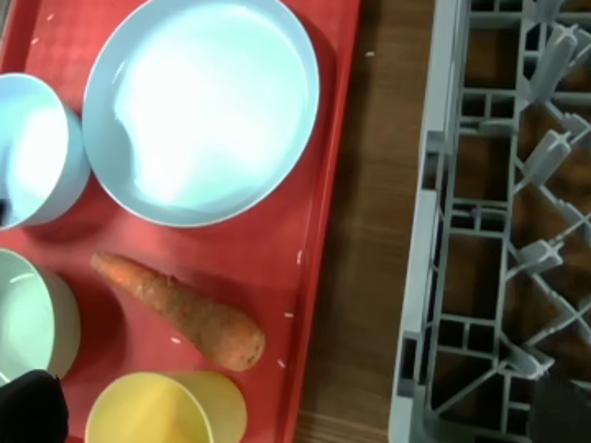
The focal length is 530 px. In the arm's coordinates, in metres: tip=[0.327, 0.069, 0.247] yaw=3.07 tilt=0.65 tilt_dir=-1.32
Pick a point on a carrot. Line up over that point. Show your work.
Carrot: pixel (224, 333)
Going straight down, the gripper lands at: (389, 331)
Gap right in the picture ≈ -0.098 m
Gap up in the picture ≈ -0.002 m
Picture right, in the arm's axes = (cos(yaw), sin(yaw)) = (cos(3.07), sin(3.07)) = (-0.997, 0.072)
Picture up, in the arm's axes = (-sin(yaw), cos(yaw)) = (-0.072, -0.997)
Move = gap right * picture right + gap up * picture up = -0.098 * (-0.997, 0.072) + (-0.002) * (-0.072, -0.997) = (0.098, -0.005) m
New position = tip + move = (0.327, 0.069) + (0.098, -0.005) = (0.425, 0.064) m
Length of the move = sqrt(0.098^2 + (-0.005)^2) = 0.098 m
Lined up already (within 0.02 m)? 0.098 >= 0.02, so no
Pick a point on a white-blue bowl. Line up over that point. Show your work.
White-blue bowl: pixel (12, 158)
Going straight down, the gripper lands at: (389, 331)
Gap right in the picture ≈ -0.305 m
Gap up in the picture ≈ 0.134 m
Picture right, in the arm's axes = (cos(yaw), sin(yaw)) = (cos(3.07), sin(3.07)) = (-0.997, 0.072)
Picture up, in the arm's axes = (-sin(yaw), cos(yaw)) = (-0.072, -0.997)
Move = gap right * picture right + gap up * picture up = -0.305 * (-0.997, 0.072) + 0.134 * (-0.072, -0.997) = (0.294, -0.156) m
New position = tip + move = (0.327, 0.069) + (0.294, -0.156) = (0.621, -0.087) m
Length of the move = sqrt(0.294^2 + (-0.156)^2) = 0.333 m
Lined up already (within 0.02 m)? 0.333 >= 0.02, so no
